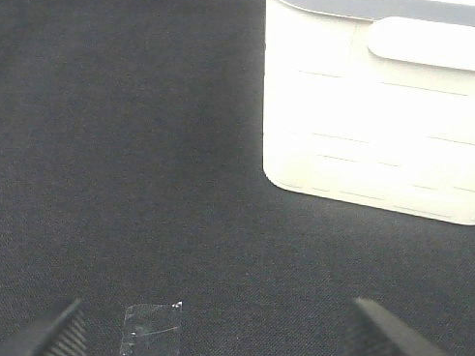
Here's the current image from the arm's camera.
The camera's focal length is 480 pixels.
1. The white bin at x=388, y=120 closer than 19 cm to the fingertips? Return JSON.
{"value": false}
